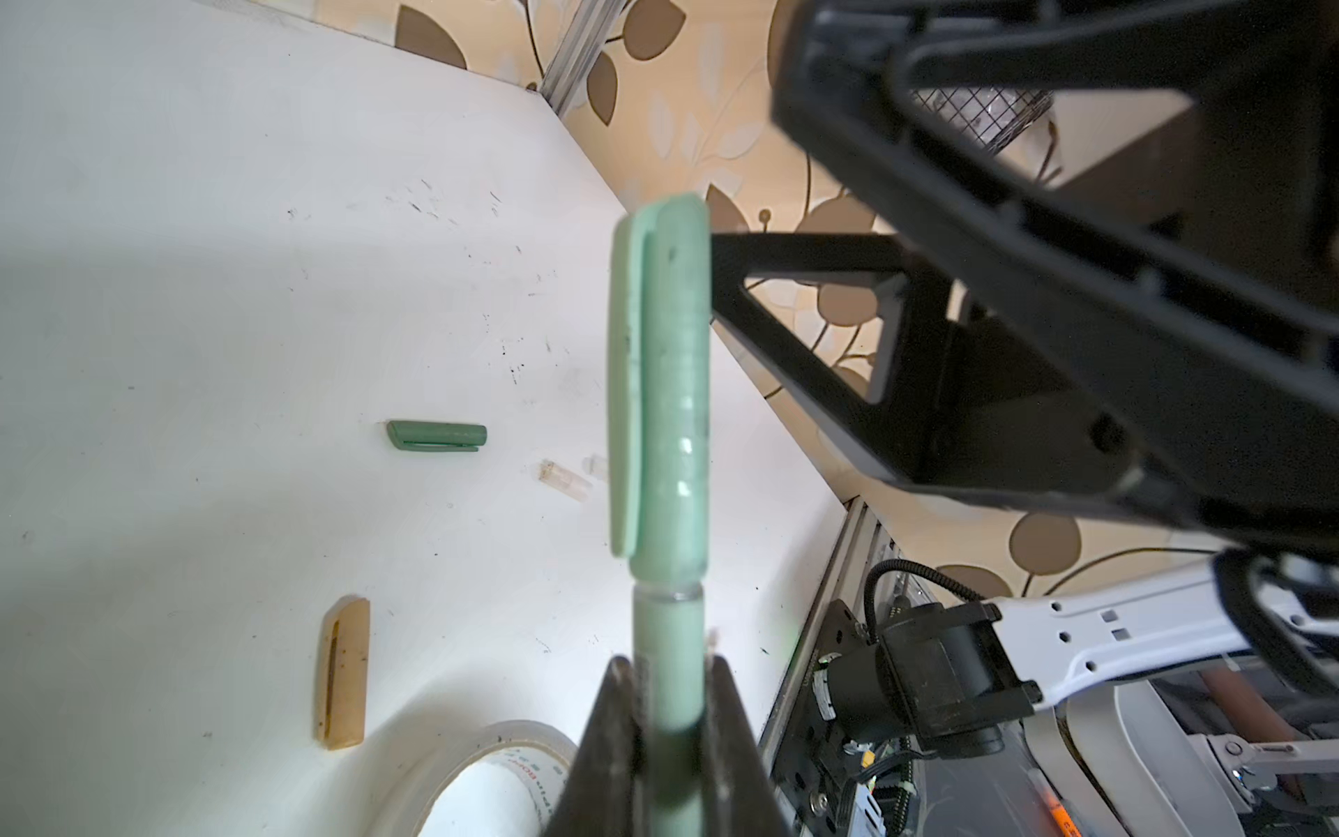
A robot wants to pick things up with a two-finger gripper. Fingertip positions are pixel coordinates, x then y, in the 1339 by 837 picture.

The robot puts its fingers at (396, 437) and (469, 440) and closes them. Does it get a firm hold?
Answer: No

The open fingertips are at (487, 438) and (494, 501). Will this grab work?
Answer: No

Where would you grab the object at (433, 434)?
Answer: [[434, 412], [440, 465]]

